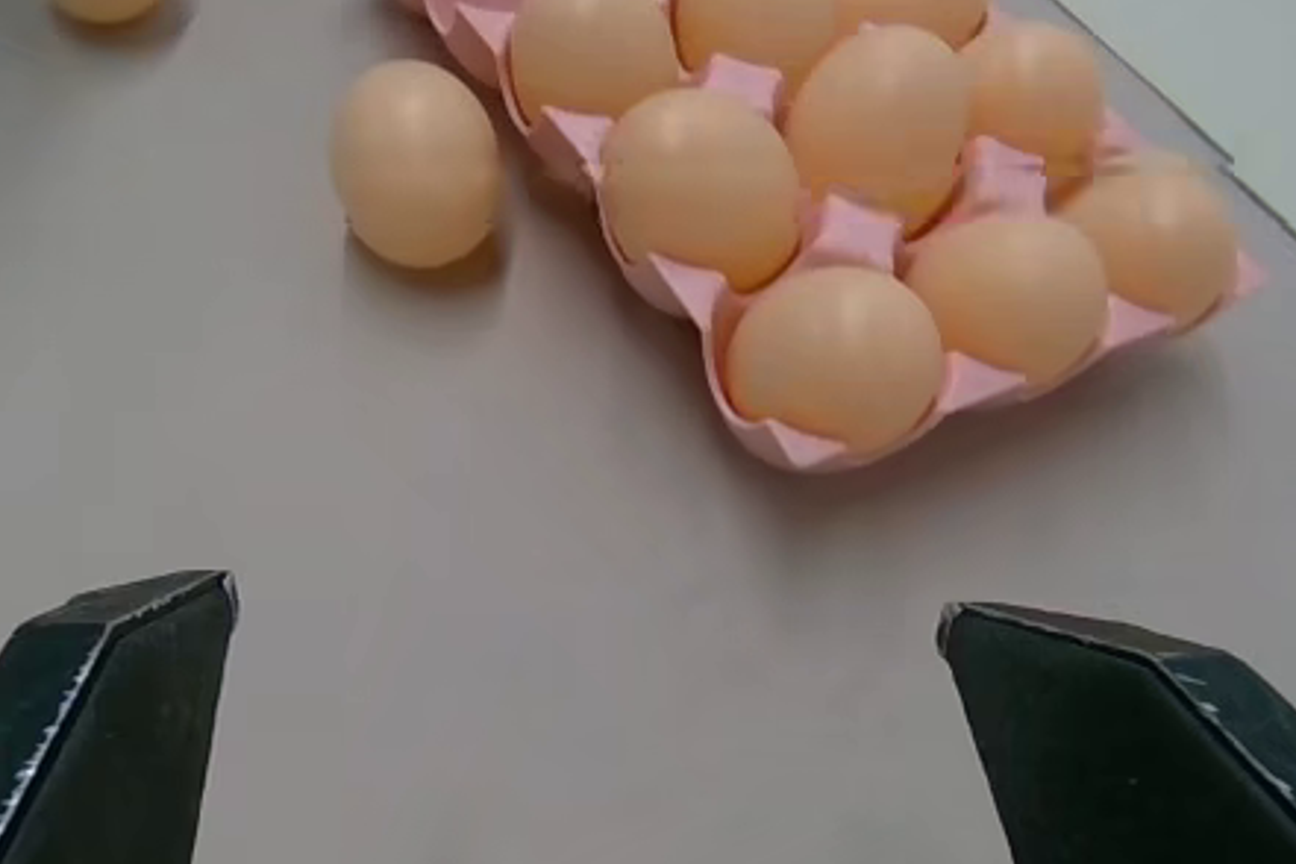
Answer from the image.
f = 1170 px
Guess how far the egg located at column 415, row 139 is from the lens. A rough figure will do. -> Around 25cm.
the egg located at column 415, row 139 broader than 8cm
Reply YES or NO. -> NO.
